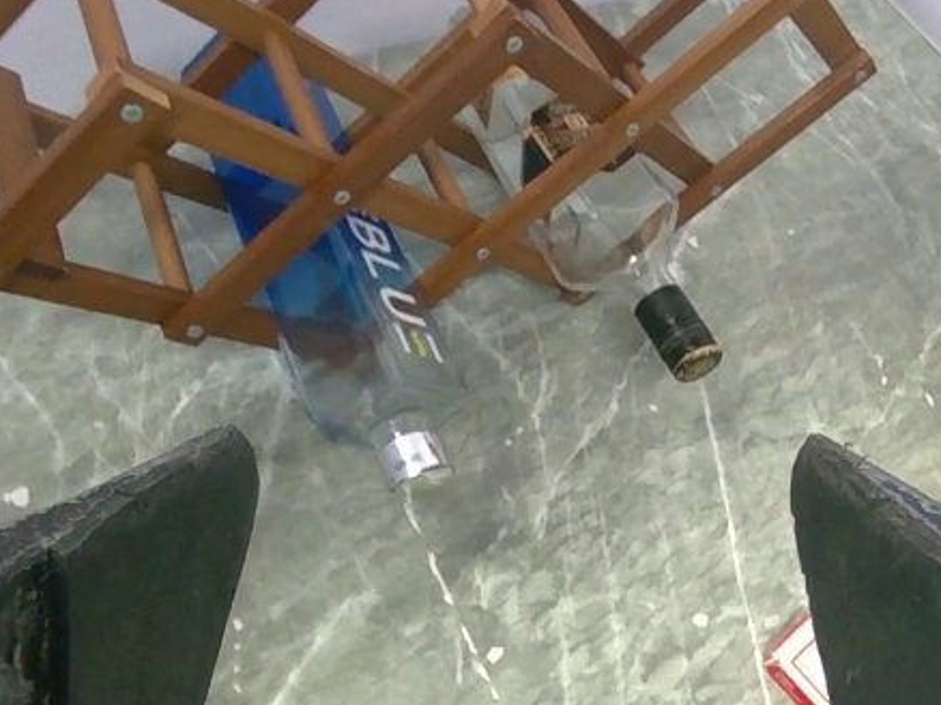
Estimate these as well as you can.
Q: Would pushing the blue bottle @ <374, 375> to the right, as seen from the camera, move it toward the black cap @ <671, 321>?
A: yes
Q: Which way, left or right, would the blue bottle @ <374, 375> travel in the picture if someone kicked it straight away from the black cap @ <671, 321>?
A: left
